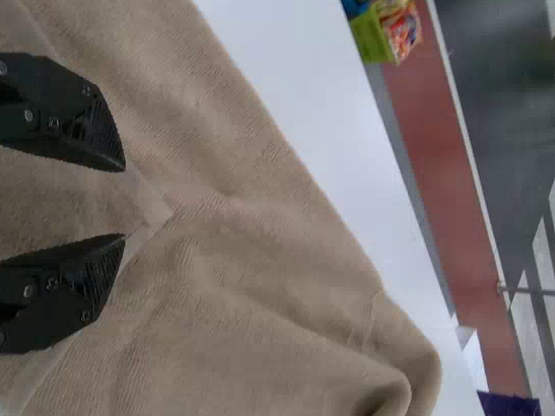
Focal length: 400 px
Prompt: How far away from the viewer does the towel located at <240, 266> sit? No need to be exact. Tell me briefly.
Response: 27 centimetres, roughly.

Prompt: Give me the range from the camera to point <503, 412>. No need to be exact. Tell me briefly.
Response: Somewhere near 184 centimetres.

Prompt: Which has the larger distance to the camera, point <231, 140> or point <311, 33>? Tell me briefly.
Response: That's point <311, 33>.

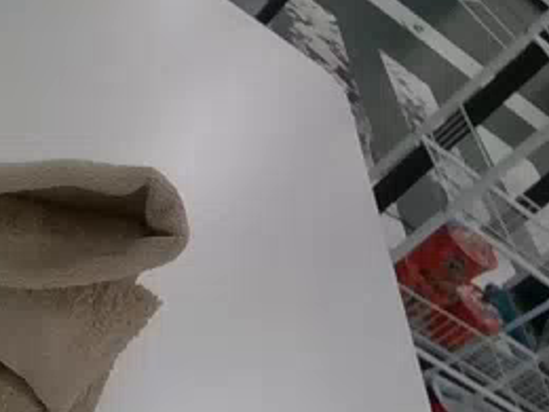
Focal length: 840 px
Prompt: How far away from the viewer does point <30, 151> sit? No need to be exact. Tell me briefly.
Response: 49 centimetres, roughly.

Prompt: Give me the range from the camera to point <290, 134>. No need to be exact. Tell me briefly.
Response: Somewhere near 78 centimetres.

Prompt: Which has the larger distance to the camera, point <9, 138> or point <214, 60>? Tell me briefly.
Response: That's point <214, 60>.

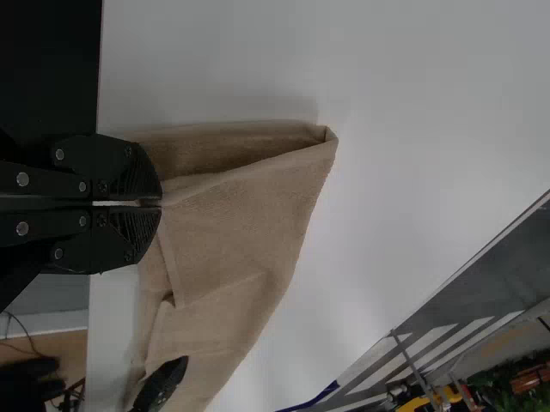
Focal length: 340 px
Prompt: How far away from the viewer does the towel located at <250, 215> sit? No need to be exact. Tell me briefly.
Response: 32 centimetres, roughly.

Prompt: Give me the range from the camera to point <218, 341>. No need to be exact. Tell me briefly.
Response: Somewhere near 48 centimetres.

Prompt: Which has the larger distance to the camera, point <449, 310> or point <229, 274>? Tell me briefly.
Response: That's point <449, 310>.

